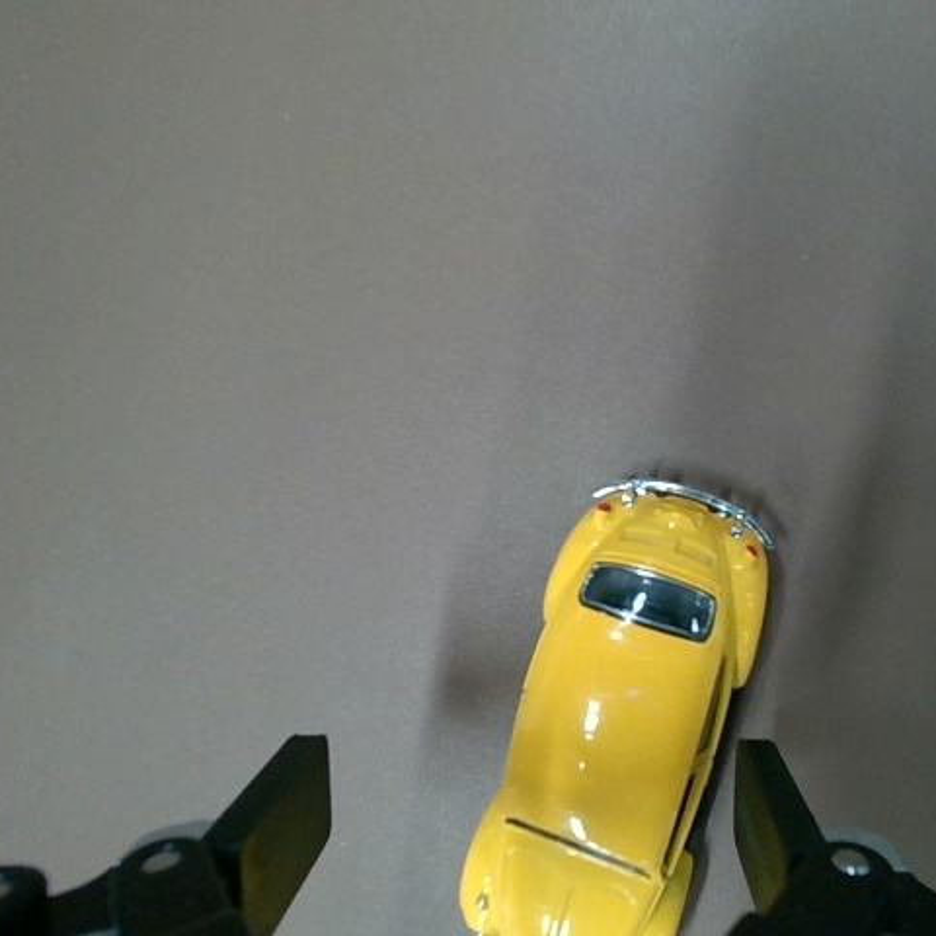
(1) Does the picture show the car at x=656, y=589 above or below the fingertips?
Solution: above
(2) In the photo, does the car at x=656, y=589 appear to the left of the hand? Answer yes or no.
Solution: no
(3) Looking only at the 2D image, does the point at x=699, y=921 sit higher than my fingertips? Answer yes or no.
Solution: no
